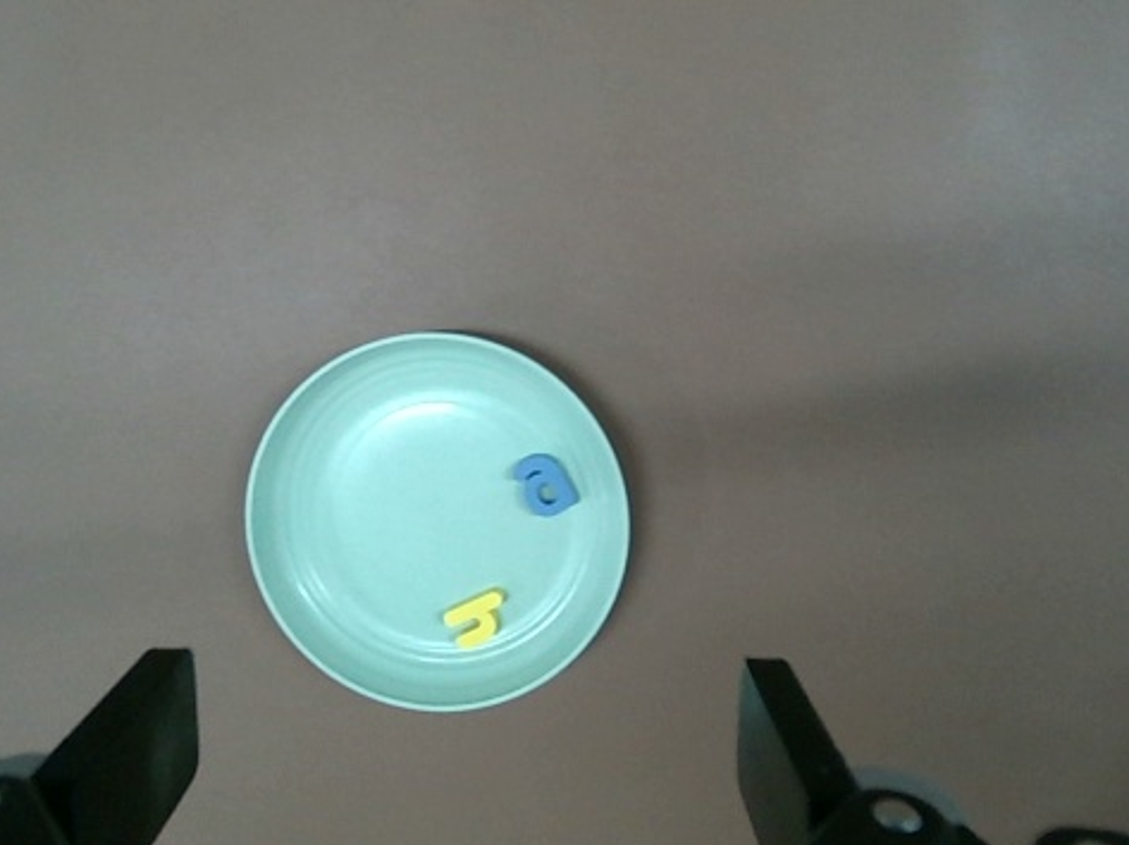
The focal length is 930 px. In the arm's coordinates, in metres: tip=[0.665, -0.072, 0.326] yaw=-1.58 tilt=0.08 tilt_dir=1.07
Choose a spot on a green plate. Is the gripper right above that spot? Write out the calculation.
Green plate: at (356, 535)
Where the gripper would land: (555, 441)
Gap right in the picture ≈ -0.109 m
Gap up in the picture ≈ -0.052 m
Picture right, in the arm's axes = (cos(yaw), sin(yaw)) = (cos(-1.58), sin(-1.58)) = (-0.009, -1.000)
Picture up, in the arm's axes = (-sin(yaw), cos(yaw)) = (1.000, -0.009)
Move = gap right × picture right + gap up × picture up = -0.109 × (-0.009, -1.000) + (-0.052) × (1.000, -0.009) = (-0.051, 0.109) m
Goal = tip + move = (0.665, -0.072) + (-0.051, 0.109) = (0.614, 0.037) m
Distance to move = √((-0.051)² + 0.109²) = 0.120 m
Lined up (within 0.02 m)? 0.120 ≥ 0.02, so no
